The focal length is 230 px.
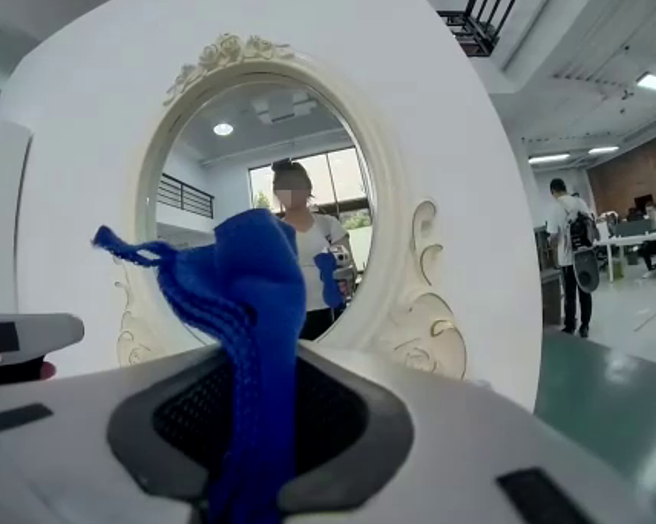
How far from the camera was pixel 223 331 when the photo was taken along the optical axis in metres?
0.086

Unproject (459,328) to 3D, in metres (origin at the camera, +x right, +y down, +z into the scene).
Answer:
(0.193, 0.100, 0.336)

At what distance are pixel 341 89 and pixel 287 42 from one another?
18.6cm

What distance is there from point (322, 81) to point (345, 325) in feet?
1.298

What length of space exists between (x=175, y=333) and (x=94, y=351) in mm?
280

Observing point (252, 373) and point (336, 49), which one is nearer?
point (252, 373)

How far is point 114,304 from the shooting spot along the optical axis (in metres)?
0.367

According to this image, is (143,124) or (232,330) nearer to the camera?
(232,330)

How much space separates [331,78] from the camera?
1.072ft

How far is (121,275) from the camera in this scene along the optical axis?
0.362m

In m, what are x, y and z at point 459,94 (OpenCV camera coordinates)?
(0.263, -0.294, 0.354)

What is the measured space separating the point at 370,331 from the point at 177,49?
2.475ft

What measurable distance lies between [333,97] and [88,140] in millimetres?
653

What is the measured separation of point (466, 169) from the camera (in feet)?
1.144

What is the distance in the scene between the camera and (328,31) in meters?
0.345

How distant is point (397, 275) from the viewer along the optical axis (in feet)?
1.089

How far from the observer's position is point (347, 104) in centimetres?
32.4

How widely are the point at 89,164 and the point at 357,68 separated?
677mm

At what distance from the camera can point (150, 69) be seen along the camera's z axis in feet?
1.136

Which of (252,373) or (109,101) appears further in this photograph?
(109,101)

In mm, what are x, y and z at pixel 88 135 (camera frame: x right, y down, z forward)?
(-637, -326, 350)
